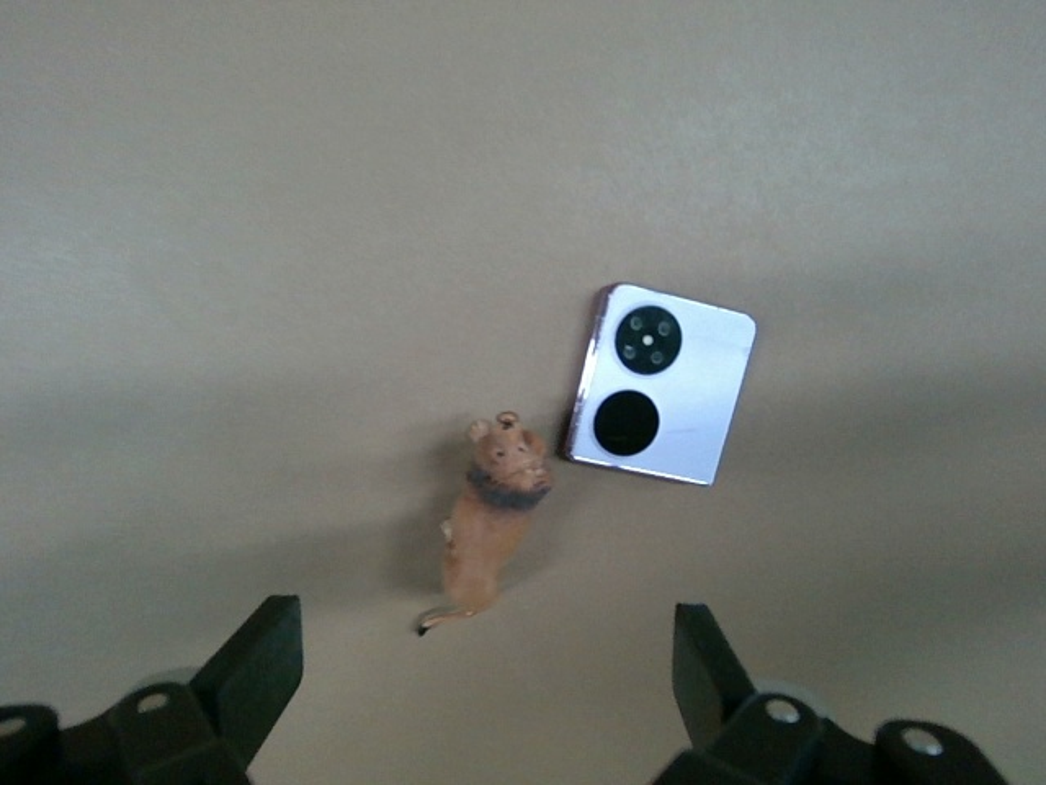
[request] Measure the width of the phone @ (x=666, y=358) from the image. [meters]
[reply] about 0.075 m
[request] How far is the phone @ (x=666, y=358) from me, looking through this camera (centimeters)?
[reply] about 29.1 cm
